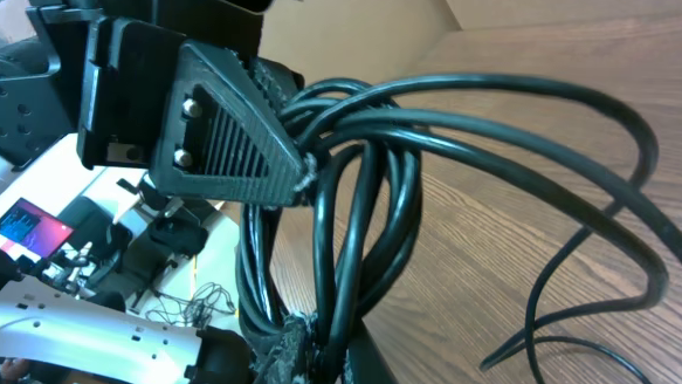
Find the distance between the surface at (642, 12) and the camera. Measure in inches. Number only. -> 22.2
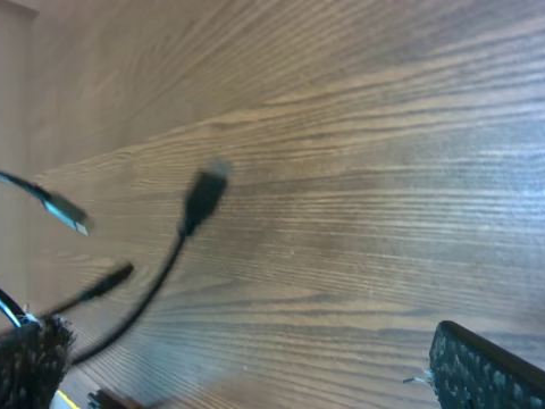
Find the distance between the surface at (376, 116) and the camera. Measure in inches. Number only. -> 10.3
